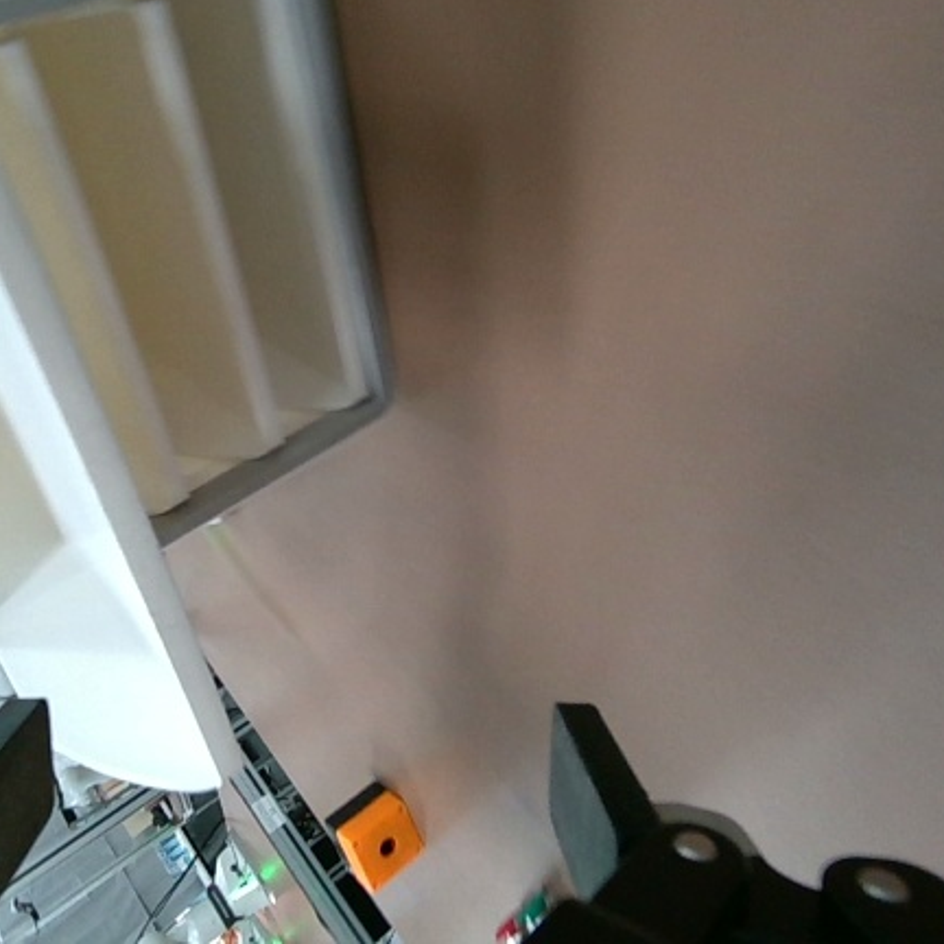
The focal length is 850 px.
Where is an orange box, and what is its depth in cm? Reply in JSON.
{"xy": [379, 835], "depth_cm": 93.0}
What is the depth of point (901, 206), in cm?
24.5
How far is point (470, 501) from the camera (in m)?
0.524
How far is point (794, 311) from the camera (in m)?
0.288
